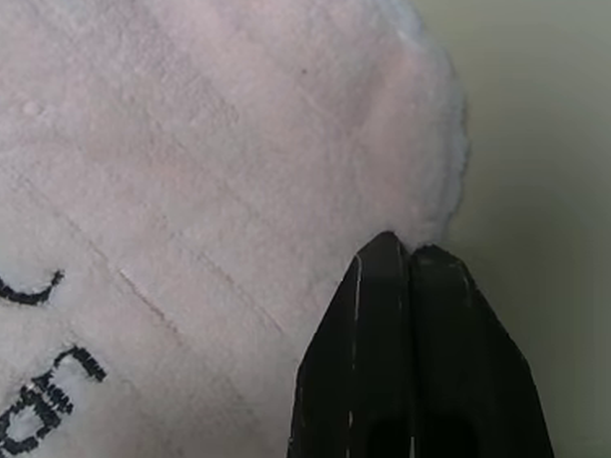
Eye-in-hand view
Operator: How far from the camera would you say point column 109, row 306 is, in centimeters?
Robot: 11.0 centimeters or so.
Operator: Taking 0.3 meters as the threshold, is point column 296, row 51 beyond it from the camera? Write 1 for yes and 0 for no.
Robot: 0
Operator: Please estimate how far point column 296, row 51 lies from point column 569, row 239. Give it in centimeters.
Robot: Estimated: 6.4 centimeters.
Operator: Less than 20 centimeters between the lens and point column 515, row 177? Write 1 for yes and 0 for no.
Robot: 1
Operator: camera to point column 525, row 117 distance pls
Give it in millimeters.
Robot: Looks like 122 millimeters.
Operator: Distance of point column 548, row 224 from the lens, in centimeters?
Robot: It's about 12.3 centimeters away.
